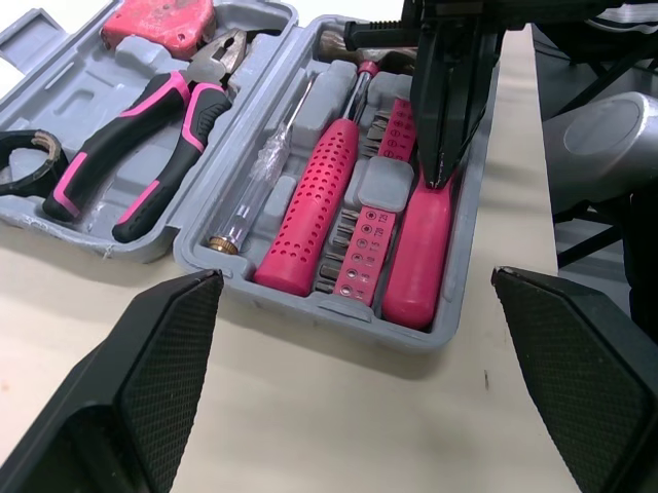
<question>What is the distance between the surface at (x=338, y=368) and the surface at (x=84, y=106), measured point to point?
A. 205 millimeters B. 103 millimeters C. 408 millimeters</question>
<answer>A.</answer>
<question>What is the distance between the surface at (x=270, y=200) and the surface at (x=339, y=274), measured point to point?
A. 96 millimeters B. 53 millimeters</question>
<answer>B.</answer>
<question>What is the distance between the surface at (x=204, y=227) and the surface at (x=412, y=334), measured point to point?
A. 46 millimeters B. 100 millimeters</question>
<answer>B.</answer>
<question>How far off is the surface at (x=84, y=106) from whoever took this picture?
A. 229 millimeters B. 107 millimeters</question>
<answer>A.</answer>
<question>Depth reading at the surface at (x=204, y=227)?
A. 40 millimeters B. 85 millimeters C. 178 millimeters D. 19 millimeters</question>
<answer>C.</answer>
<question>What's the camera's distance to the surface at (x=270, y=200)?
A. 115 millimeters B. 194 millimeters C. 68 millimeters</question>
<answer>B.</answer>
